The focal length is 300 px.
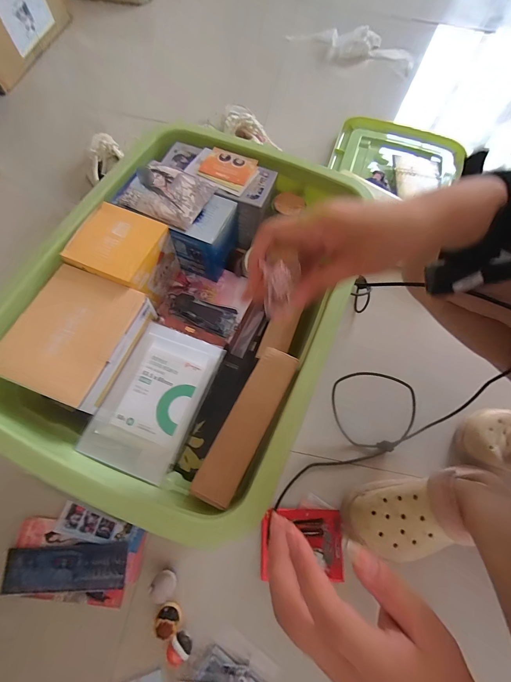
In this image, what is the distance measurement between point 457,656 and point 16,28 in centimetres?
152.9

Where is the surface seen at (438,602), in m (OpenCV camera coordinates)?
(0.270, 0.386, 0.437)

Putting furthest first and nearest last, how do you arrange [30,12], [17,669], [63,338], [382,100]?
1. [382,100]
2. [30,12]
3. [17,669]
4. [63,338]

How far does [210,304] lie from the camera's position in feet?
1.33

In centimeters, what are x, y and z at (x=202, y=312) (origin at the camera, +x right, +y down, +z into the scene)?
(-7.0, -3.8, 39.6)

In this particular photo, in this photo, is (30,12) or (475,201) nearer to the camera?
(475,201)

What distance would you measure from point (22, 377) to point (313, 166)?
424mm

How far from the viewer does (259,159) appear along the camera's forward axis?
415 mm

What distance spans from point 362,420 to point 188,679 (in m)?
0.44

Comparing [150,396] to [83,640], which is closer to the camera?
[150,396]

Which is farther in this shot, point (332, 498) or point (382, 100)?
point (382, 100)

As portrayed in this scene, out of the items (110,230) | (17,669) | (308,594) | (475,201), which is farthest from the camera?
(17,669)

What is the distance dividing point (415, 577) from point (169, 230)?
613mm

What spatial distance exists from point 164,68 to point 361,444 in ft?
5.31

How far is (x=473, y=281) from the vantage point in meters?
0.27

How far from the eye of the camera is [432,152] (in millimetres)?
807

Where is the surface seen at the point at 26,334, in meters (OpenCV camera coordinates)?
(-0.238, -0.006, 0.308)

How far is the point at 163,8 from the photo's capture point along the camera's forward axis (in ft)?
3.75

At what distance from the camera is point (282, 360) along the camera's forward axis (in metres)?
0.31

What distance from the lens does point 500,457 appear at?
19.08 inches

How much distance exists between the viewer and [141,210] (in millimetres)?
367

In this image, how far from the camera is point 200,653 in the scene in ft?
1.35

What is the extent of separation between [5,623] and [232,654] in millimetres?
341
